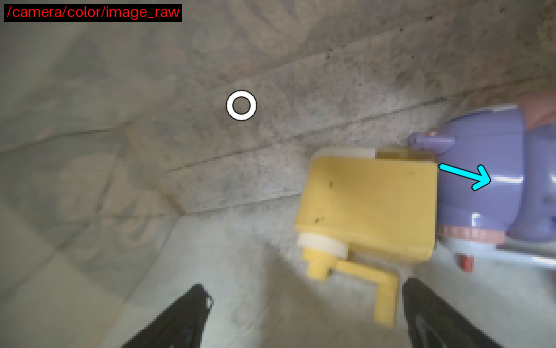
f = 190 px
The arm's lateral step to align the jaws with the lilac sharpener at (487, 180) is 11.2 centimeters right.
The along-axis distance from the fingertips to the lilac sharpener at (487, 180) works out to 3.8 centimeters.
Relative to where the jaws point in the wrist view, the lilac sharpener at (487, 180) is 3.6 centimeters up.
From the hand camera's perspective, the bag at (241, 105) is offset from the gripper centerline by 6.1 centimeters up.
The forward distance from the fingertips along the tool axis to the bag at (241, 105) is 13.9 centimeters.
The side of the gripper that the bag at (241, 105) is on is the left.
